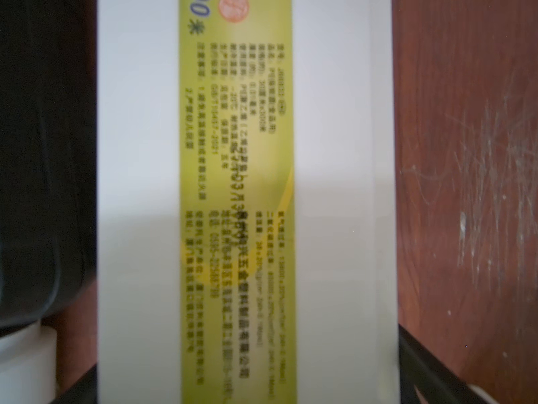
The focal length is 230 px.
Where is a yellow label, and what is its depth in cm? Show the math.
Pixel: (237, 201)
Edge pixels: (181, 202), (293, 201)
Span in the image = sqrt((293 - 181)^2 + (202 - 201)^2) = 112 px
Physical span: about 3.1 cm
Depth = focal length * physical span / span in the image = 230 * 3.1 / 112 = 6.4 cm
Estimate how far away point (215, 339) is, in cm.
6.4
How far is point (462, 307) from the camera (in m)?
0.150
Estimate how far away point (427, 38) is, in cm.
15.5
